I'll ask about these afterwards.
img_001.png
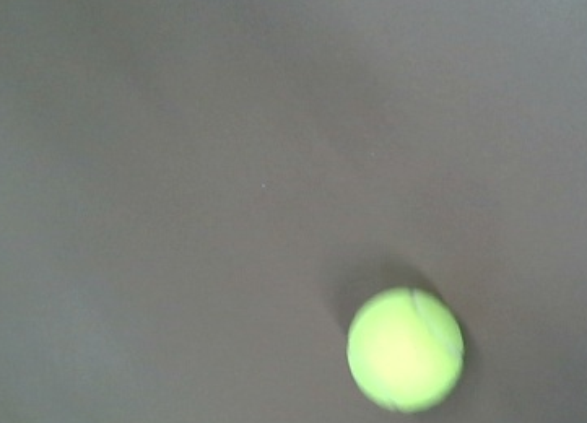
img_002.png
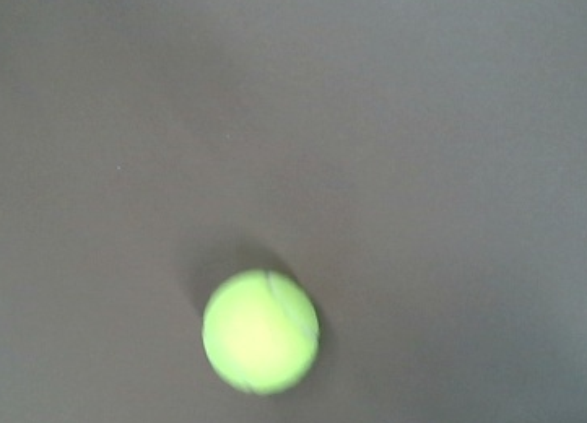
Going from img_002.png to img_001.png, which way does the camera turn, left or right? left
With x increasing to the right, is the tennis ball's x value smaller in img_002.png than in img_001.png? yes
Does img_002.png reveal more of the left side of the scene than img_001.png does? no
